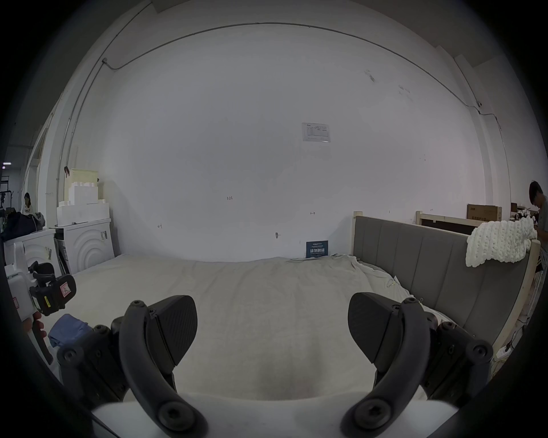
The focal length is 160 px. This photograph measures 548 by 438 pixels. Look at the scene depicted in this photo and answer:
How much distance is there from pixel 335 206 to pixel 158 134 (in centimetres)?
165.5

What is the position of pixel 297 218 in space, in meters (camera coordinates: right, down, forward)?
(0.171, -0.011, 1.205)

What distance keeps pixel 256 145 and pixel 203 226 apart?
733mm

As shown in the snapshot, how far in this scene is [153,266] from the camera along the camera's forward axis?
923 millimetres

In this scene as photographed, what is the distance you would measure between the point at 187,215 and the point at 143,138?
35.39 inches

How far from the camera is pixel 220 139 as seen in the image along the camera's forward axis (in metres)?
1.115

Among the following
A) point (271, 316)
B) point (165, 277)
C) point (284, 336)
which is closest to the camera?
point (284, 336)

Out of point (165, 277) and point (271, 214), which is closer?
point (165, 277)

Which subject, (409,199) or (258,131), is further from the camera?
(409,199)

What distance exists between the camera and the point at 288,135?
1.139 m

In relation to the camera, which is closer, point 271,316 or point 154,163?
point 271,316

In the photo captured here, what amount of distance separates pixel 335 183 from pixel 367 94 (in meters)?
1.049

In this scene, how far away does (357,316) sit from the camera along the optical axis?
81mm

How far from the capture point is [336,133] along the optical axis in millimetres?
1151

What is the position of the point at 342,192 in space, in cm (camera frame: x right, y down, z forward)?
(53.9, -21.2, 120.2)

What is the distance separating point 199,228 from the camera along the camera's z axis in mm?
1178

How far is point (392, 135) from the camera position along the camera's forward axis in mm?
1164

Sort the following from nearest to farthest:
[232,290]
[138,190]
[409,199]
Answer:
[232,290] < [138,190] < [409,199]

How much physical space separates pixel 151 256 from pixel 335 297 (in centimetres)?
141.1

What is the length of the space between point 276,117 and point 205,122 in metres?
0.570

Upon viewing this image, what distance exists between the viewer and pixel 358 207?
3.999ft

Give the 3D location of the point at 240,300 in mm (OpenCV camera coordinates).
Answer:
(-144, 350, 630)

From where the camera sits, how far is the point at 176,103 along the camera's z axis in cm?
104.5
